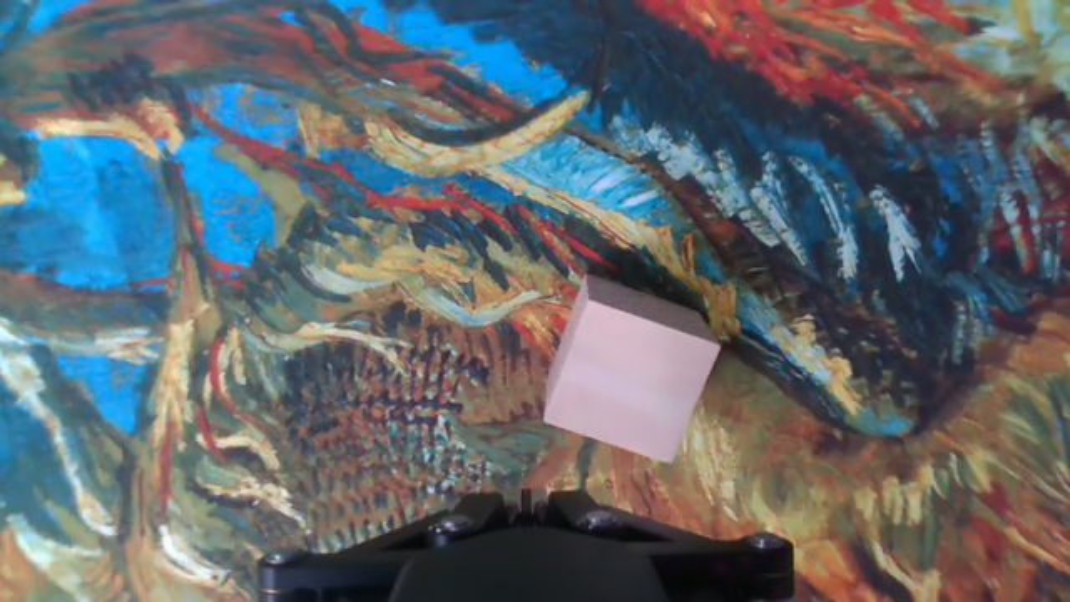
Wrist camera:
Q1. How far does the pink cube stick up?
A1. 6 centimeters

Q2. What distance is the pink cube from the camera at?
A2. 32 centimeters

